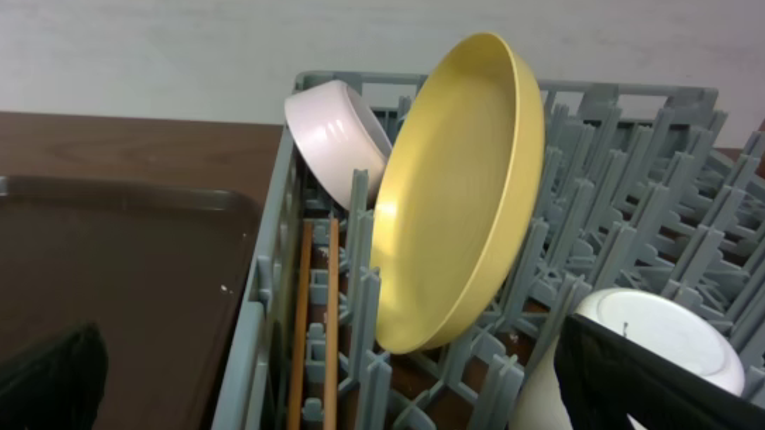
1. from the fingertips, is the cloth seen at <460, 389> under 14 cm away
No cloth in view, so I can't say.
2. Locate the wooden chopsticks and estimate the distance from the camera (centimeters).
<331, 336>, 28.8 cm
